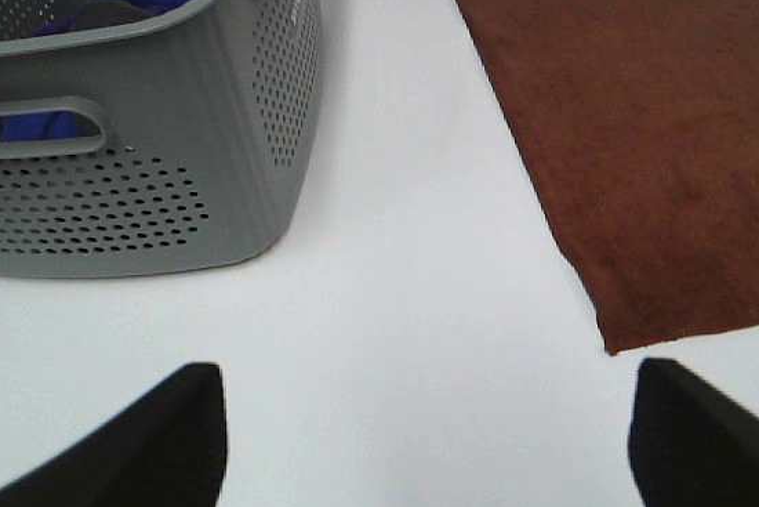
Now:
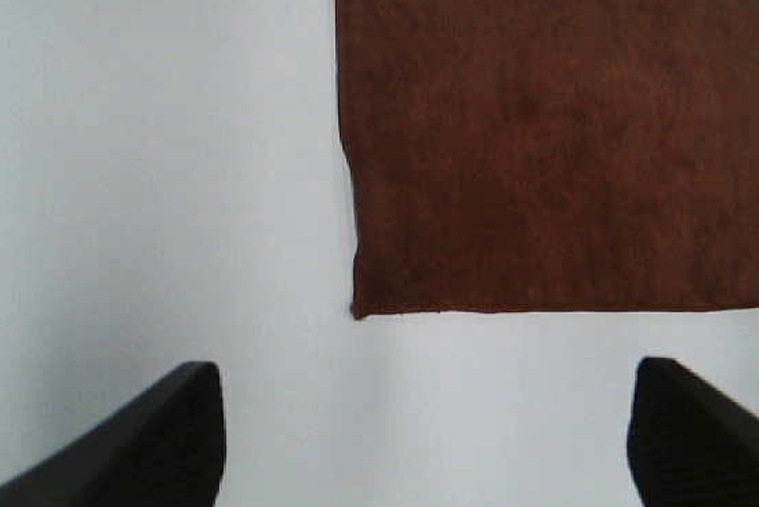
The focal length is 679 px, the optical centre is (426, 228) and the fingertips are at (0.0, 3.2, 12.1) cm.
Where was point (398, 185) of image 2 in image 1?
[611, 266]
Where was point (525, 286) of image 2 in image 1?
[744, 308]
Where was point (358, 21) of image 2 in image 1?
[548, 185]
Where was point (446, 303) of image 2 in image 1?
[679, 332]
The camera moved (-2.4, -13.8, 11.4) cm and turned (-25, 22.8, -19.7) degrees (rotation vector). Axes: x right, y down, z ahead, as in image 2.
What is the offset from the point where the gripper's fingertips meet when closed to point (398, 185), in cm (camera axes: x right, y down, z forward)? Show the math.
Match in image 1: (611, 266)
Lens distortion: small
Corrected for the turn = (611, 266) rotated by (25, -22.8, 19.7) degrees = (369, -22)
Disparity in y = -22 - 185 = -207 px
Pixels from centre = -22 - 228 = -250 px
Depth = (focal length * move down - pixels from centre * move ahead) / disparity = (679 * (-13.8) - (-250) * 11.4) / (-207) = (-9370.2 - (-2850)) / (-207) = -6520.2 / (-207) = 31.5 cm
Right of the camera = (x - centre x) * depth / focal length = (398 - 426) * 31.5 / 679 = -1.3 cm
Down from the camera = (y - centre y) * depth / focal length = (185 - 228) * 31.5 / 679 = -2.0 cm
Offset = (right, down, depth) - fingertips = (-1.3, -2.0, 31.5) - (0.0, 3.2, 12.1) = (-1.3, -5.2, 19.4) cm
Between the fingers? no
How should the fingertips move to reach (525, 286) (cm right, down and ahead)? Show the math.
Match in image 1: (744, 308)
Lens distortion: small
Corrected for the turn = (744, 308) rotated by (25, -22.8, 19.7) degrees = (466, 65)
Disparity in y = 65 - 286 = -221 px
Pixels from centre = 65 - 228 = -163 px
Depth = (focal length * move down - pixels from centre * move ahead) / disparity = (679 * (-13.8) - (-163) * 11.4) / (-221) = (-9370.2 - (-1858.2)) / (-221) = -7512 / (-221) = 34.0 cm
Right of the camera = (x - centre x) * depth / focal length = (525 - 426) * 34.0 / 679 = 5.0 cm
Down from the camera = (y - centre y) * depth / focal length = (286 - 228) * 34.0 / 679 = 2.9 cm
Offset = (right, down, depth) - fingertips = (5.0, 2.9, 34.0) - (0.0, 3.2, 12.1) = (5.0, -0.3, 21.9) cm
Between the fingers? no
